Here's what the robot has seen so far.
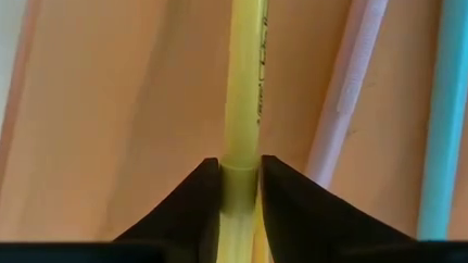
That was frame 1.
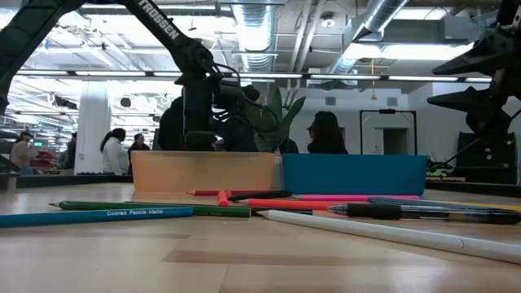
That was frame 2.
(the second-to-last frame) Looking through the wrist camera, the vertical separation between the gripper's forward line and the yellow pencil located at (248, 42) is 0.040m up.
